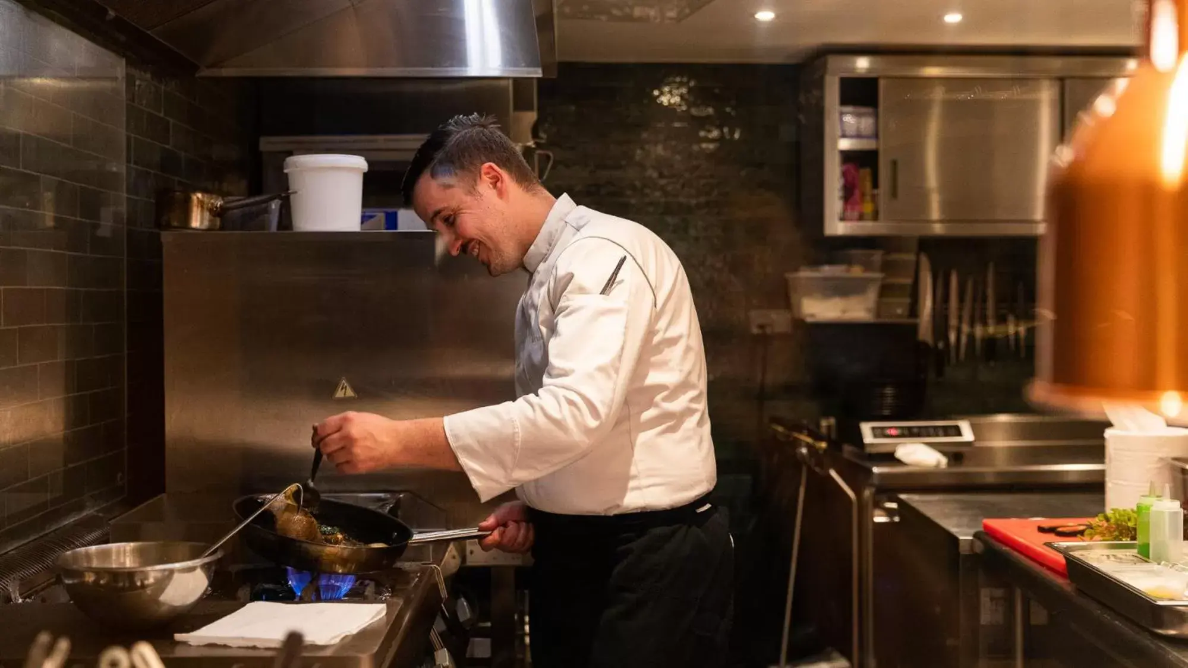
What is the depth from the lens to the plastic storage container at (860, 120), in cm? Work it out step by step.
Edge pixels: (838, 121), (877, 121)
Physical span across the view ~ 14.1 cm
Apparent span = 877 - 838 = 39 px
Focal length ~ 1020 px
Depth = focal length * physical span / apparent span = 1020 * 14.1 / 39 = 368.8 cm
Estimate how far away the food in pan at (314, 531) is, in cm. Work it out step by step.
Edge pixels: (293, 484), (384, 546)
Physical span across the view ~ 19.7 cm
Apparent span = sqrt((384 - 293)**2 + (546 - 484)**2) = 110 px
Depth = focal length * physical span / apparent span = 1020 * 19.7 / 110 = 182.7 cm
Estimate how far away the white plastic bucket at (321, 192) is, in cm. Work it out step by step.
Edge pixels: (283, 168), (368, 168)
Physical span across the view ~ 22.0 cm
Apparent span = 368 - 283 = 85 px
Depth = focal length * physical span / apparent span = 1020 * 22.0 / 85 = 264.0 cm
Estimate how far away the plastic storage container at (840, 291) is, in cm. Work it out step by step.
Edge pixels: (789, 294), (879, 294)
Physical span across the view ~ 34.4 cm
Apparent span = 879 - 789 = 90 px
Depth = focal length * physical span / apparent span = 1020 * 34.4 / 90 = 389.9 cm
